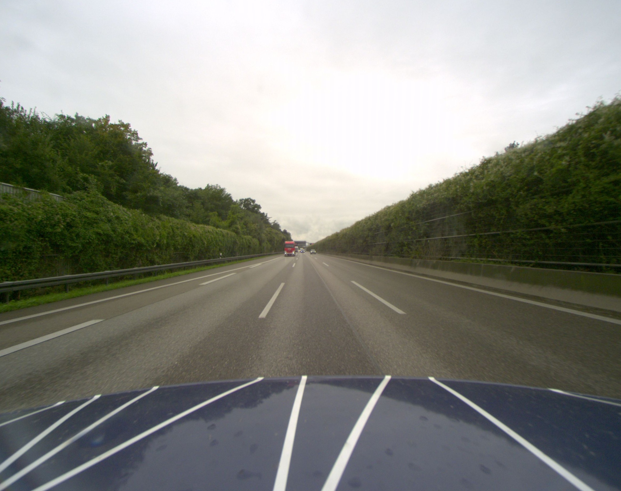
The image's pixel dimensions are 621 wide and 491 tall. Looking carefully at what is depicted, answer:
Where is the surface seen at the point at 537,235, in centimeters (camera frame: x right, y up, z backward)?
(678, 30, -757)

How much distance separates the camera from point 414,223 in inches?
618

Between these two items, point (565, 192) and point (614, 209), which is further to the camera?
point (565, 192)

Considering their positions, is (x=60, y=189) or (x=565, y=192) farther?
(x=60, y=189)

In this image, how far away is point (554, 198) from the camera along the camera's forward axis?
23.3ft

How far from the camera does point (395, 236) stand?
18.2 meters

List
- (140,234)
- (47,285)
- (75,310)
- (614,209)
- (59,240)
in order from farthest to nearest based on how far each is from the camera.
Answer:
(140,234), (59,240), (47,285), (75,310), (614,209)

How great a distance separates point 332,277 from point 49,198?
13923mm

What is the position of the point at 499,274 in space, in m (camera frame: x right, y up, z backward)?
(6.22, -0.96, -8.30)

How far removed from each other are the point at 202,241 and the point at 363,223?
18095 millimetres

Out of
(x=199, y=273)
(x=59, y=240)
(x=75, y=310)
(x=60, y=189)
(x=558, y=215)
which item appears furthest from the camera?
(x=199, y=273)

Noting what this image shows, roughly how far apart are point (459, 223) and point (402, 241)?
19.5 ft

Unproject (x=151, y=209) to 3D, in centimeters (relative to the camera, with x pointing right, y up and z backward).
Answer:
(-1154, 255, -1776)

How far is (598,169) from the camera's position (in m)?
6.00

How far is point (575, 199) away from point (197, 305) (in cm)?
1068

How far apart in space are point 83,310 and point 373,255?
21.4m

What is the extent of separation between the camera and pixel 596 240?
6243 millimetres

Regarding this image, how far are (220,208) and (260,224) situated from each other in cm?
1038

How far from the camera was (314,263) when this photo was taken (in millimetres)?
28534

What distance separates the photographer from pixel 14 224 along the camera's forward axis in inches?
342

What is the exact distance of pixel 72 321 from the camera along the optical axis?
20.7 ft

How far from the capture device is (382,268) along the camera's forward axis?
19.7 meters

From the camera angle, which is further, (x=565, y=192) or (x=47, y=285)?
(x=47, y=285)
